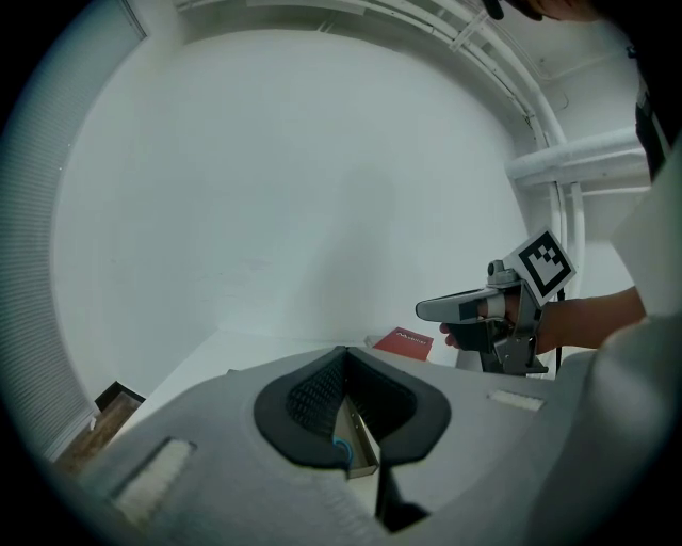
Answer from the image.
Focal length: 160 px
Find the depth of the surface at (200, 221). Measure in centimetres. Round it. About 47 centimetres.
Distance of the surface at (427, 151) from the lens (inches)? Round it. I'd estimate 25 inches.
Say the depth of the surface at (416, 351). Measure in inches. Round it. 20 inches, roughly.
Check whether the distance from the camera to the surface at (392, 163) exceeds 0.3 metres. Yes.
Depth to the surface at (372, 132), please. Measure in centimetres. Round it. The depth is 57 centimetres.
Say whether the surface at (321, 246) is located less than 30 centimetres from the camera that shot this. No.
